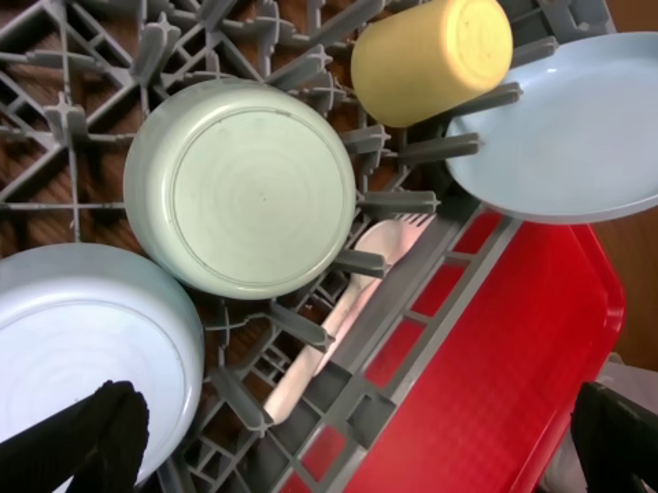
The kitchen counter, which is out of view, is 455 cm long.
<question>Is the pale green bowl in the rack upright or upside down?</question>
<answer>The pale green bowl is upside down.</answer>
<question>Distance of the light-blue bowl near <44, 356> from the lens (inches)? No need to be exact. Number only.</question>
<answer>7</answer>
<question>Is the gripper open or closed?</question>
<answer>The gripper is open.</answer>
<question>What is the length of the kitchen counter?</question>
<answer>The kitchen counter is 455 cm long.</answer>
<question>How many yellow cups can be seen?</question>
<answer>One yellow cup</answer>
